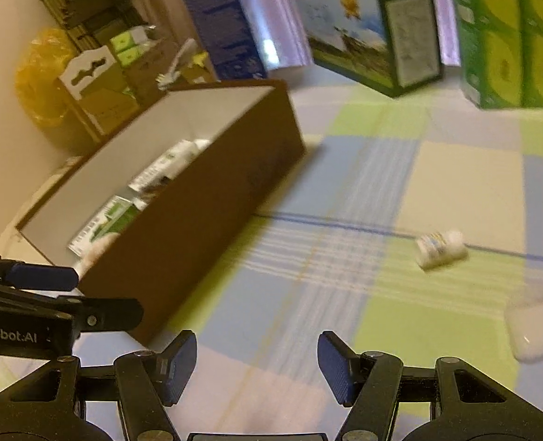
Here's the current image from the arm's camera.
For my depth test, please say which of the point at x=479, y=188 and the point at x=338, y=351 is the farther object. Answer in a sentence.

Out of the point at x=479, y=188 and the point at x=338, y=351, the one further from the camera is the point at x=479, y=188.

Depth-wise, the point at x=303, y=184 or the point at x=204, y=247: which comes first? Answer in a sentence.

Between the point at x=204, y=247 and the point at x=303, y=184, the nearer to the camera turns out to be the point at x=204, y=247.

distance camera the point at x=479, y=195
Answer in a sentence.

From where the picture was taken, the point at x=479, y=195 is about 14 inches away.

